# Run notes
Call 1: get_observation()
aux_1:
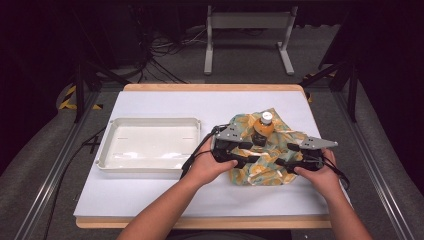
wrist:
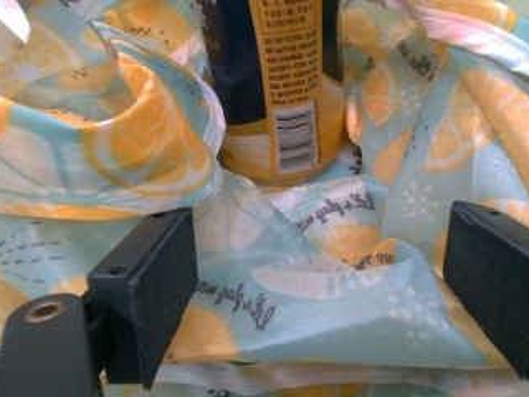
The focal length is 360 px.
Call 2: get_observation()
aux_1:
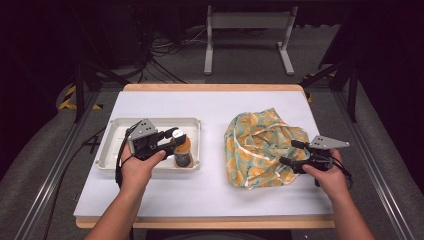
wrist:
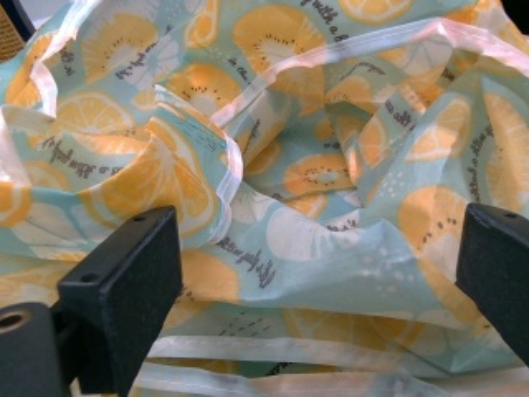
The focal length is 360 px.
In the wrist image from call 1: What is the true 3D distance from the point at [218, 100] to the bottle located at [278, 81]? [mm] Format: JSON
{"value_mm": 24}
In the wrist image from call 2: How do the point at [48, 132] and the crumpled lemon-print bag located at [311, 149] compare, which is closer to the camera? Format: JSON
{"value": "point at [48, 132]"}
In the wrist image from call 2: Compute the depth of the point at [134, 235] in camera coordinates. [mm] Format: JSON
{"value_mm": 75}
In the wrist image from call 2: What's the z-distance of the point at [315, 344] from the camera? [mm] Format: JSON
{"value_mm": 122}
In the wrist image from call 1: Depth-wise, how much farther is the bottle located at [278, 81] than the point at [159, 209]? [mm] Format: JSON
{"value_mm": 29}
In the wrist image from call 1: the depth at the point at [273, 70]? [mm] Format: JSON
{"value_mm": 116}
